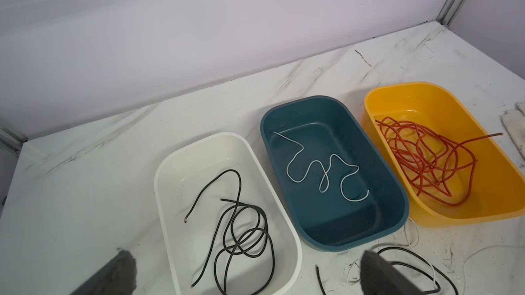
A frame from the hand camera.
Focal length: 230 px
Counting only the direction the gripper points, the blue tub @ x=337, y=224 is ahead of the jaw tips by 199 mm.
Aligning the TCP with the blue tub requires a shift to the right.
